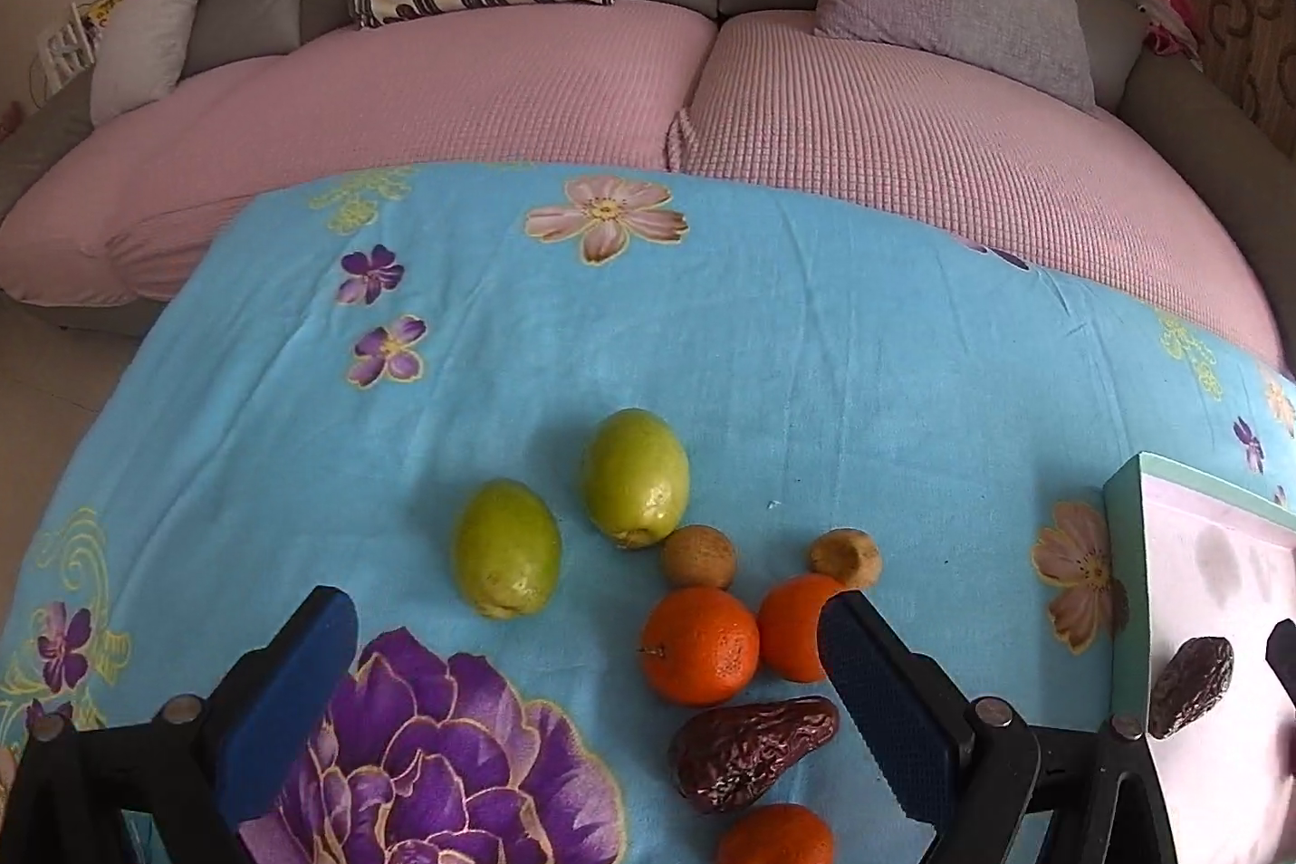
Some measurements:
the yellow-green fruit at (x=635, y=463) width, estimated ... 37 millimeters
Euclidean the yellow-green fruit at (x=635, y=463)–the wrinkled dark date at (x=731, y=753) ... 99 millimeters
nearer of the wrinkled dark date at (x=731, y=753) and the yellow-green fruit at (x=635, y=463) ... The wrinkled dark date
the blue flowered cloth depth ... 258 millimeters
